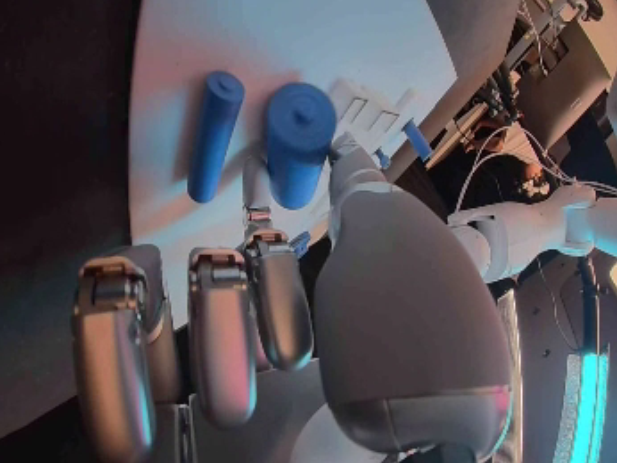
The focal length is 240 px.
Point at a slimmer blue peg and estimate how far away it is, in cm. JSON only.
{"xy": [216, 134], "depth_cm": 7.9}
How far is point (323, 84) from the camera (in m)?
0.125
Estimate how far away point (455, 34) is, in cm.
19.0
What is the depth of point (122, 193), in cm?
8.6
